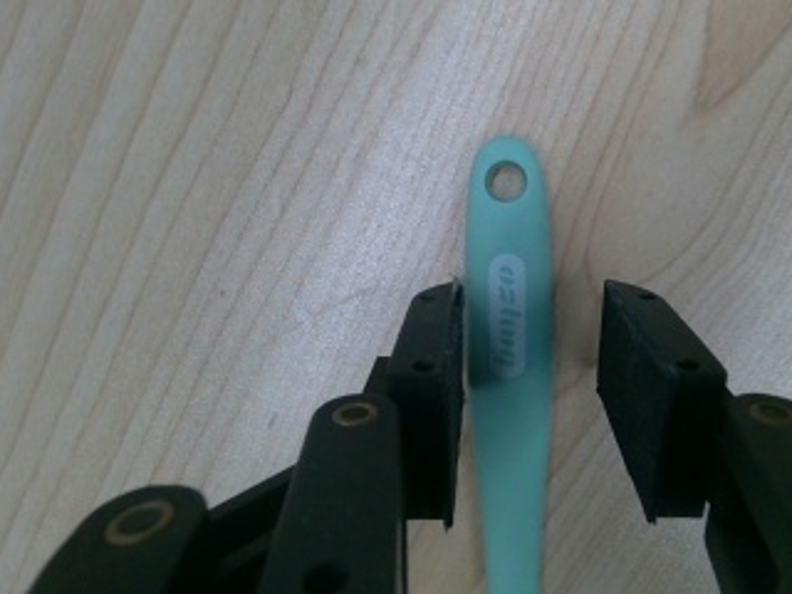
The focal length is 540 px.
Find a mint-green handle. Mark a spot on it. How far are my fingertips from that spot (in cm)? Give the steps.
Where the fingertips would meet: at (526, 327), depth ≈ 11.2 cm
Mint-green handle: at (508, 275), depth ≈ 8.8 cm
Ahead = object depth - fingertip depth = 8.8 - 11.2 = -2.4 cm
Right of the fingertips ≈ -0.5 cm
Down from the fingertips ≈ -1.0 cm
Straight-line distance = sqrt(ahead^2 + right^2 + down^2) = sqrt((-2.4)^2 + (-0.5)^2 + (-1.0)^2) = 2.6 cm
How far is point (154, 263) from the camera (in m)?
0.112
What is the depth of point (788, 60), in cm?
10.1
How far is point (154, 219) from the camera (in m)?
0.110
